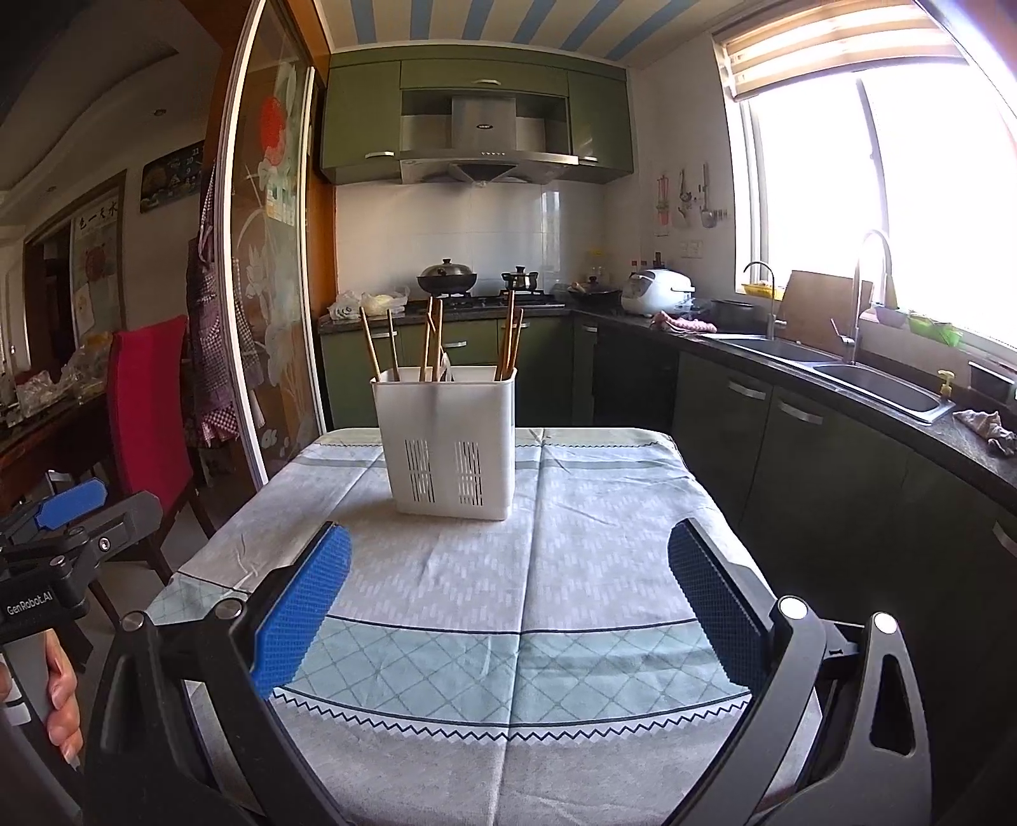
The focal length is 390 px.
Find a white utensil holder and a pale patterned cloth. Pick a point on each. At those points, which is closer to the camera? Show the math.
White utensil holder: at (446, 434), depth ≈ 38.5 cm
Pale patterned cloth: at (527, 666), depth ≈ 24.3 cm
Depths: 24.3 < 38.5
Answer: pale patterned cloth
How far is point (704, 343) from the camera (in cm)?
102.4
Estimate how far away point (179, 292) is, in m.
1.861
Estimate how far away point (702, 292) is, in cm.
167.5
